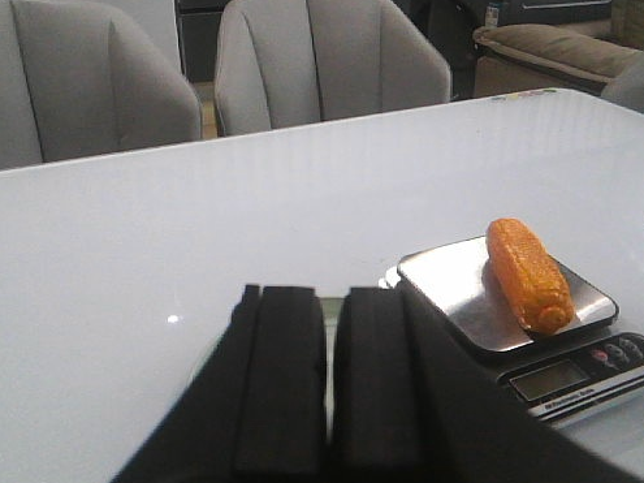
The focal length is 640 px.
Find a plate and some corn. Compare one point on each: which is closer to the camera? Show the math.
Plate: pixel (453, 276), depth ≈ 53.9 cm
Corn: pixel (536, 292), depth ≈ 45.9 cm
Compare the depths: 45.9 < 53.9
Answer: corn
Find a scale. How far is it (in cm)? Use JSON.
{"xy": [588, 367], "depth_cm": 46.1}
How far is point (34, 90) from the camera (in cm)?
107.4
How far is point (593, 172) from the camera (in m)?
0.828
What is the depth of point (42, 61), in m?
1.070
